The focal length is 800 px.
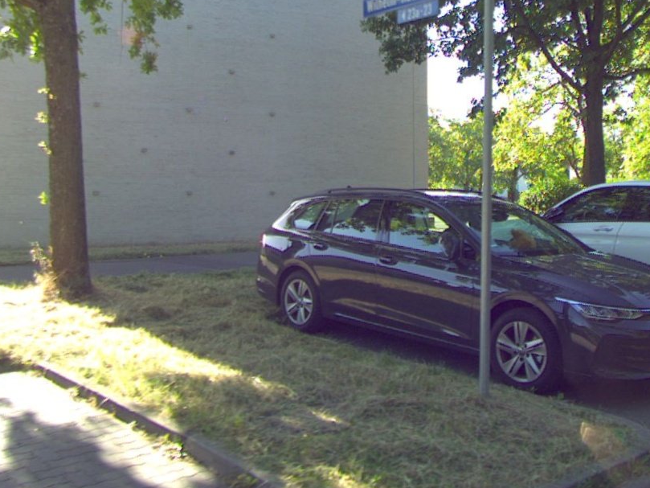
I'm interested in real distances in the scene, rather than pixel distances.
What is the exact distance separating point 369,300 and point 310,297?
35.6 inches

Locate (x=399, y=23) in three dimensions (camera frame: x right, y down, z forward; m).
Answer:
(1.55, -4.41, 16.33)

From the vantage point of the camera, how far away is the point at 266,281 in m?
8.80

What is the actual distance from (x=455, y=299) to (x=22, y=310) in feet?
14.2

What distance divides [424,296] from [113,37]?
16388 mm

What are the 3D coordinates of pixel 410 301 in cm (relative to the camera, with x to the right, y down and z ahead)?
(74, 47, 703)

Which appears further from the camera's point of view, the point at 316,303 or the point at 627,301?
the point at 316,303

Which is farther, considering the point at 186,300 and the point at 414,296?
the point at 186,300

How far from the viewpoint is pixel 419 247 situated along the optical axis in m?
6.97

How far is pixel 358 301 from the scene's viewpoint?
7.50 metres

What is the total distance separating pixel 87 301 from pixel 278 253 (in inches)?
81.1

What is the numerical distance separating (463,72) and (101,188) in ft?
32.5

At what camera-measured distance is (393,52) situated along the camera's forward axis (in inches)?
667

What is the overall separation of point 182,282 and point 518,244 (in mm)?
4833

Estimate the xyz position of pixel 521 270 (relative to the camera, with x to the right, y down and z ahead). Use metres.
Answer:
(1.51, 0.19, 6.21)

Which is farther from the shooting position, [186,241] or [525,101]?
[525,101]

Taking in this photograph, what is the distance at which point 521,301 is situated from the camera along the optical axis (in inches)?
259

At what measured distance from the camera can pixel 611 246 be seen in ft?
23.8

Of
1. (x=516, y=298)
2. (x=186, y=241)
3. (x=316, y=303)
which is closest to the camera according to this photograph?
(x=516, y=298)

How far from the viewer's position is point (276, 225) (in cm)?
860

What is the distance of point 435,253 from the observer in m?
6.84

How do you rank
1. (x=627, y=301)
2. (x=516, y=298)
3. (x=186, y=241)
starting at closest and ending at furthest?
1. (x=627, y=301)
2. (x=516, y=298)
3. (x=186, y=241)

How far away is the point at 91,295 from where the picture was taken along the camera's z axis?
29.3 ft
